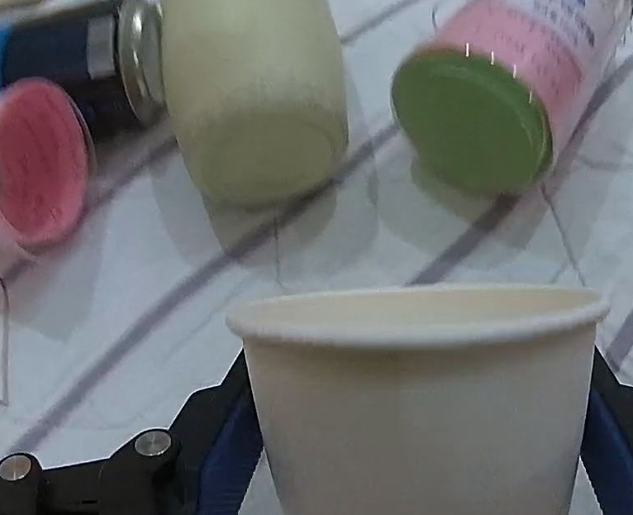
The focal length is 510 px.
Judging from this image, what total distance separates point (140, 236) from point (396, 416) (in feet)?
0.504

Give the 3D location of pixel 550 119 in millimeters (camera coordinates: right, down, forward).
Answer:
(74, -44, 146)

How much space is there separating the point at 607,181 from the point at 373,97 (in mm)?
112

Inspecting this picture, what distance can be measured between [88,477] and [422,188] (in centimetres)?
15.8

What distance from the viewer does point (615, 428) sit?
0.075m

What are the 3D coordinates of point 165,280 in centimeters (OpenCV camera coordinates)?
(-5.7, 0.9, 18.5)

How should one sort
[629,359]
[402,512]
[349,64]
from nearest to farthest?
[402,512]
[629,359]
[349,64]

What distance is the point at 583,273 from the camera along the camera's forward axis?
0.165 meters

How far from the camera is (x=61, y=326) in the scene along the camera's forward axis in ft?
0.586

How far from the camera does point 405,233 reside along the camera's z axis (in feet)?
0.609

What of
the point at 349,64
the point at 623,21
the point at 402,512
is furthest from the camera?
the point at 349,64

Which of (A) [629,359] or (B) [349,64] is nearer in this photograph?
(A) [629,359]

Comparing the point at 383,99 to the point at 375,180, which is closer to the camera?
the point at 375,180

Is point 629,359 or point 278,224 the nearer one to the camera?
point 629,359

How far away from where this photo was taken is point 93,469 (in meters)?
0.082

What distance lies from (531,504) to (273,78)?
0.138 m

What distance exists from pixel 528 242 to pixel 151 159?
162 millimetres

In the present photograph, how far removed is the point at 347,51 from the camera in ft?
0.803

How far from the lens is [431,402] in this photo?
69mm

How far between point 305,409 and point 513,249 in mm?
125

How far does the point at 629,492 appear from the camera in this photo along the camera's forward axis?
0.209ft

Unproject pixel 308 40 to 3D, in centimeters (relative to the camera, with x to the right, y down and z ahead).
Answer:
(-0.5, -7.6, 16.9)

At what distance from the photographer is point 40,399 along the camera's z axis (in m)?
0.163
